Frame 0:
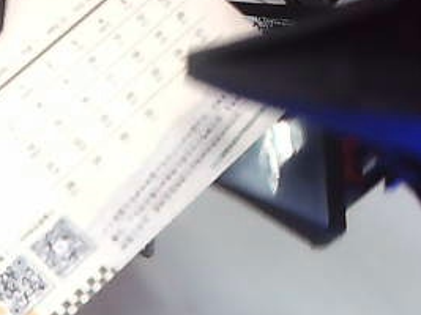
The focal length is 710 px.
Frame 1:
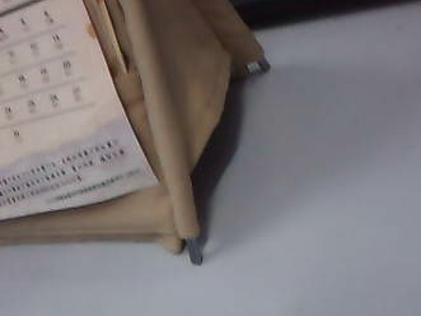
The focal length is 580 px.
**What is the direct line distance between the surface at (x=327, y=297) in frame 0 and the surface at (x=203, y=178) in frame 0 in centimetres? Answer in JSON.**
{"answer_cm": 23}

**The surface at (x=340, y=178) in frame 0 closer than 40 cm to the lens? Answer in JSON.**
{"answer": true}

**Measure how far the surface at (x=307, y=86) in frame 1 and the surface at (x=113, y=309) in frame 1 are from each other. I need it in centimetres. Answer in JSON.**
{"answer_cm": 15}

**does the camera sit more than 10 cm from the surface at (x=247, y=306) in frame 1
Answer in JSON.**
{"answer": true}

